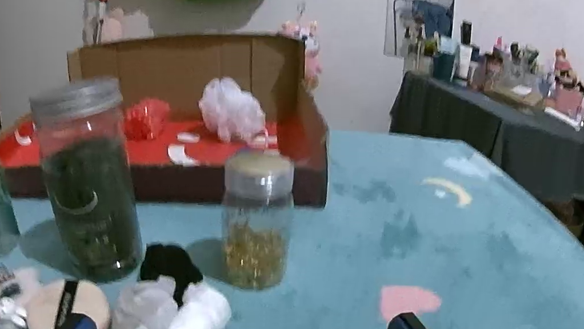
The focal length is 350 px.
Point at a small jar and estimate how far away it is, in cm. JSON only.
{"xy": [257, 178], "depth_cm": 18.8}
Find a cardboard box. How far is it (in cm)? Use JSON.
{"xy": [175, 67], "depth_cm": 49.6}
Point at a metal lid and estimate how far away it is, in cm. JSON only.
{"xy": [83, 98], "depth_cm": 16.7}
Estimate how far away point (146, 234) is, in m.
0.275
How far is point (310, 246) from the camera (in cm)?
26.3
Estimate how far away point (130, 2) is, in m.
1.132
